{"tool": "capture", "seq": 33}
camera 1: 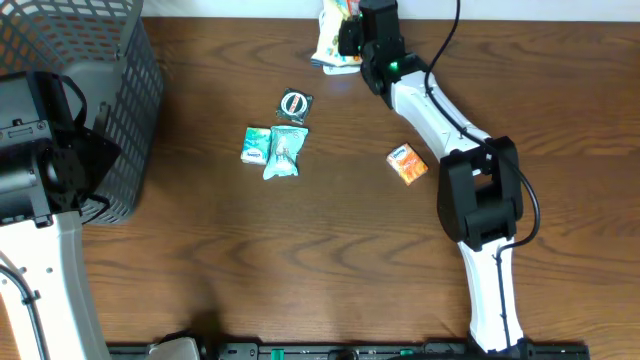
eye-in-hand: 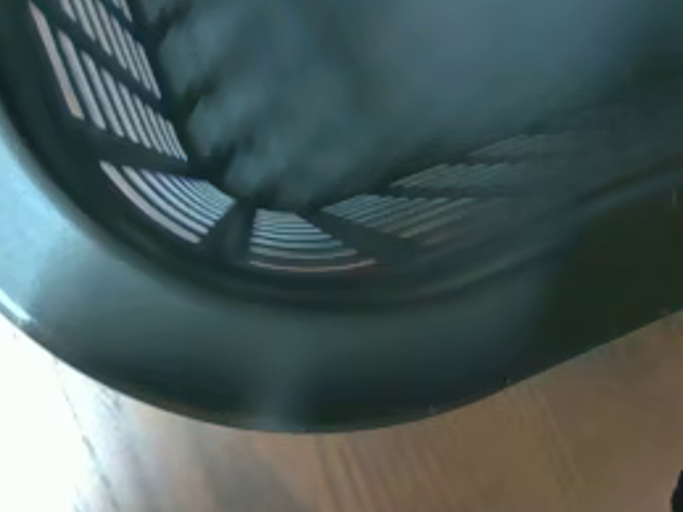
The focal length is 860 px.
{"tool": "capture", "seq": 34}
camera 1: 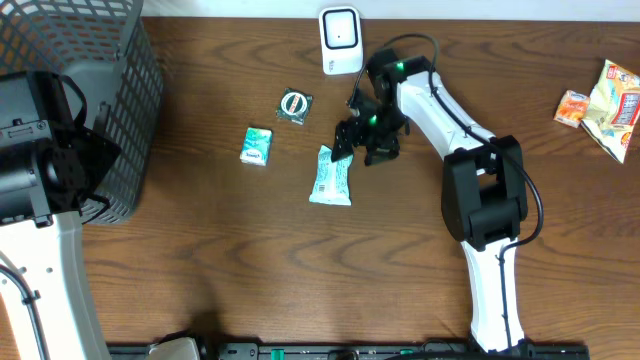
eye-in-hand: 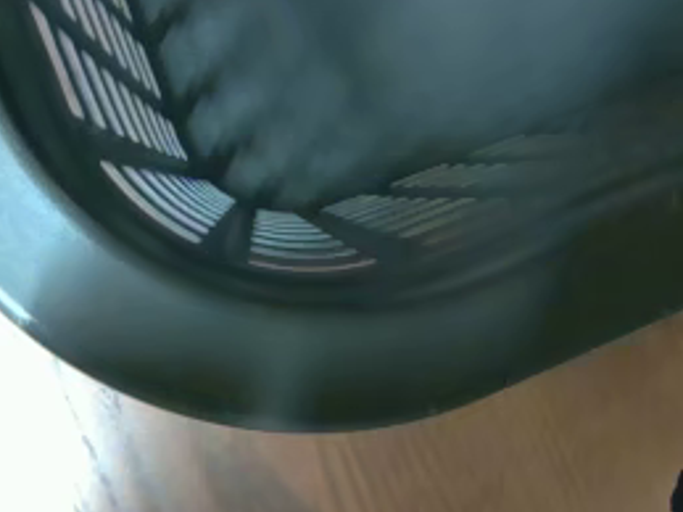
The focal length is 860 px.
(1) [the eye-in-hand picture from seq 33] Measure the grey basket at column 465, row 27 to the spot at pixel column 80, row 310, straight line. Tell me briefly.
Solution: About 306 mm apart.
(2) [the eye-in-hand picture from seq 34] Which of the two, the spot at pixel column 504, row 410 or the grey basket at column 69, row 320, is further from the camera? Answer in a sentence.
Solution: The spot at pixel column 504, row 410 is more distant.
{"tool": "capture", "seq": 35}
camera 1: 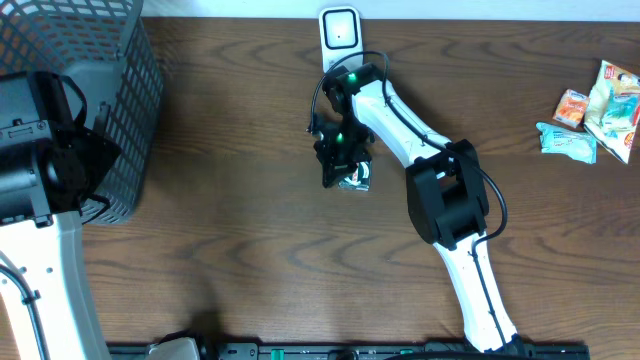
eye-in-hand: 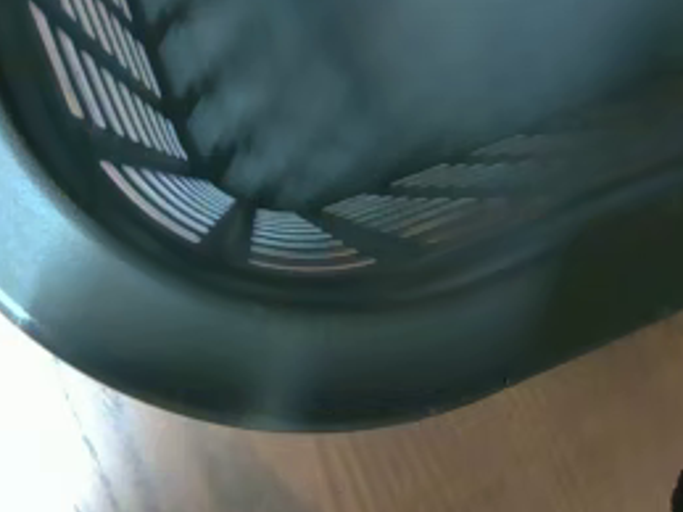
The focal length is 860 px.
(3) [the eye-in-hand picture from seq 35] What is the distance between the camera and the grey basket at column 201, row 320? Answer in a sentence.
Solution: That's 136 mm.
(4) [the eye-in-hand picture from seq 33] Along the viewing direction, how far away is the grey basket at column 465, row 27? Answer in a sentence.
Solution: It's roughly 409 mm from the lens.
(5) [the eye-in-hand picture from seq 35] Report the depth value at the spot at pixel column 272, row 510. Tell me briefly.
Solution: 410 mm.
